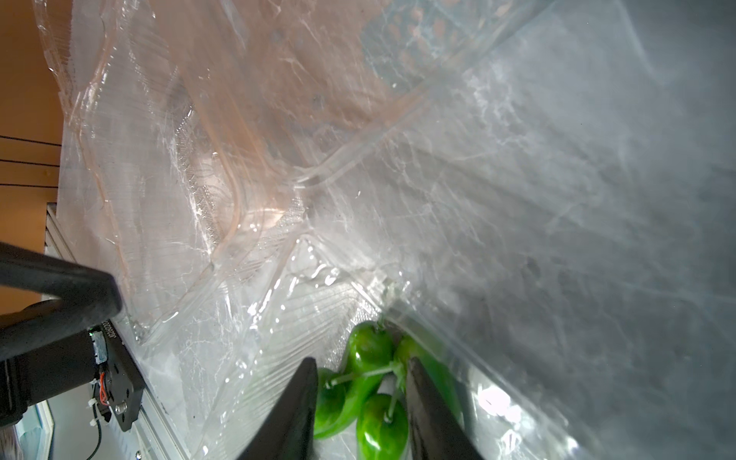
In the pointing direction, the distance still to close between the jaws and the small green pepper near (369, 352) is 0.018 meters.
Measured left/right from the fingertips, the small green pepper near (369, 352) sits 0.003 meters right.
